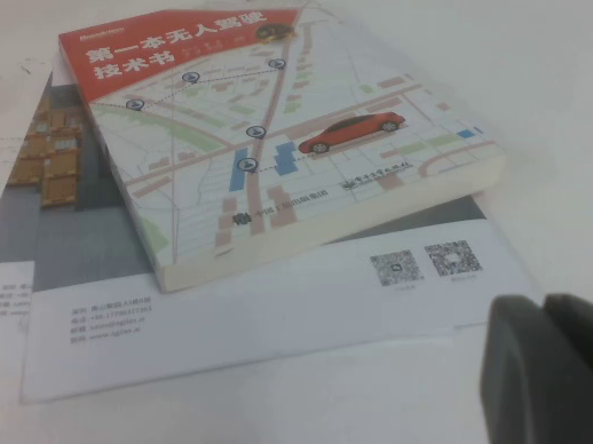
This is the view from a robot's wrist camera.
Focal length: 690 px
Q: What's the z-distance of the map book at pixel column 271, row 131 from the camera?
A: roughly 36.4 cm
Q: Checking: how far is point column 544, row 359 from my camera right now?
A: roughly 9.1 cm
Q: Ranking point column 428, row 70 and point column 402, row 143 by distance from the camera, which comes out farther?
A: point column 428, row 70
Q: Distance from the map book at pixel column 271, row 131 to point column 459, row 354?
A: roughly 15.4 cm
